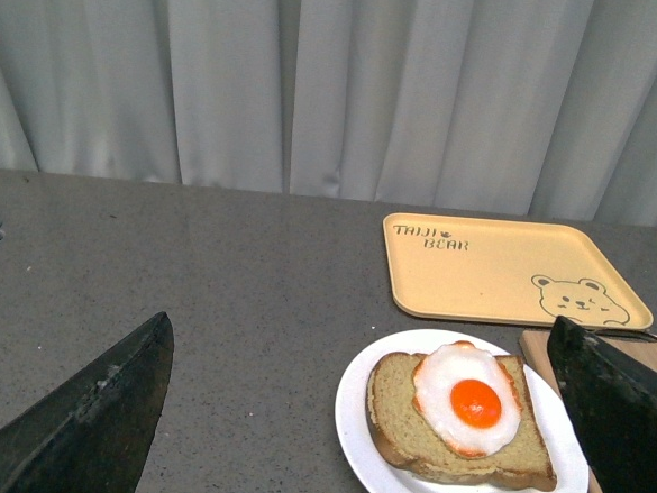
**Can you tell how far pixel (x=474, y=259) is from the camera (cm)?**
About 63.3 centimeters

**For this image, is the camera closer to pixel (x=94, y=173) or not, when compared with pixel (x=190, y=329)? Return a boolean.**
False

**Please report the distance between the lens and pixel (x=449, y=368). In cm, please.**
About 37.3 centimeters

**i need the depth for pixel (x=243, y=155)
In cm, please.**
About 72.5 centimeters

